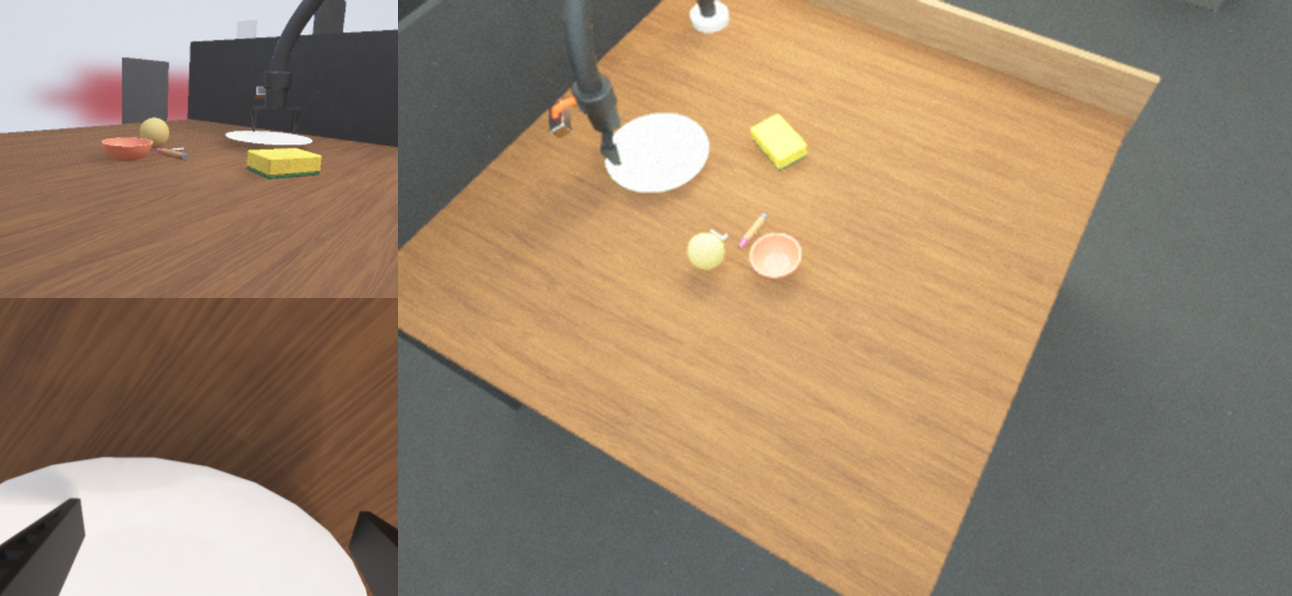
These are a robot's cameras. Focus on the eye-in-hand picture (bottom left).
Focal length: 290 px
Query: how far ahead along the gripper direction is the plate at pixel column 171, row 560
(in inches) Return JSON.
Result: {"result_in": 0.8}
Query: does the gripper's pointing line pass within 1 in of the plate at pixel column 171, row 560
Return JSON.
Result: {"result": false}
